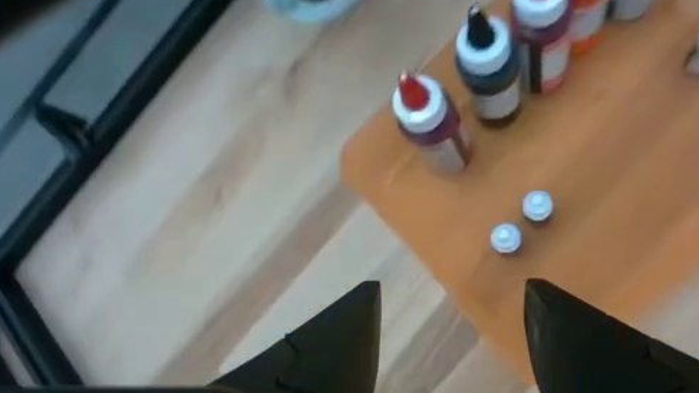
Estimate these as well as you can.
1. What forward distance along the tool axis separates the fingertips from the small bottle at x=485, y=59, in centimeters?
Approximately 16.0 centimeters.
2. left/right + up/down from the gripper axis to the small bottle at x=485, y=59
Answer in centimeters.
Right by 2.7 centimeters and up by 5.3 centimeters.
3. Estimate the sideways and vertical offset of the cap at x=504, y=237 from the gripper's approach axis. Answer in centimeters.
Right by 4.4 centimeters and down by 4.9 centimeters.
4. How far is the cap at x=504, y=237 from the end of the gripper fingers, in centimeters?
Approximately 17.6 centimeters.
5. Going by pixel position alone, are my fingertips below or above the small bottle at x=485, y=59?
Below.
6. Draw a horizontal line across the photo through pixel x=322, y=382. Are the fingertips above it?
Yes.
